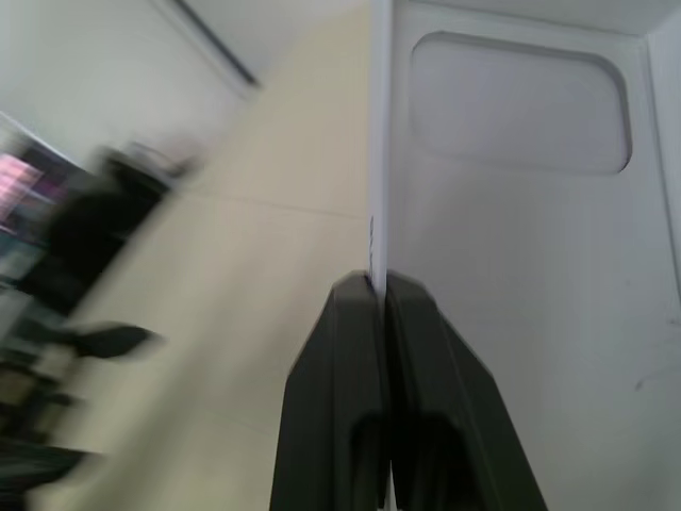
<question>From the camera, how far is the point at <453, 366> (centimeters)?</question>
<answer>Close to 6.4 cm.</answer>
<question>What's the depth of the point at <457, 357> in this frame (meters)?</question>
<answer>Estimated at 0.067 m.</answer>
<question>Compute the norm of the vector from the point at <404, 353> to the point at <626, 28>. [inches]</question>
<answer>Straight line: 6.5 in.</answer>
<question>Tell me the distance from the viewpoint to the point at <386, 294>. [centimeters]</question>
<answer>8.0 cm or so.</answer>
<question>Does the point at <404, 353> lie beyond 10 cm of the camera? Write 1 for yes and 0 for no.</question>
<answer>0</answer>
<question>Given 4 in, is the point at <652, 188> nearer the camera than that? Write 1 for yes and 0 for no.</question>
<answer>0</answer>
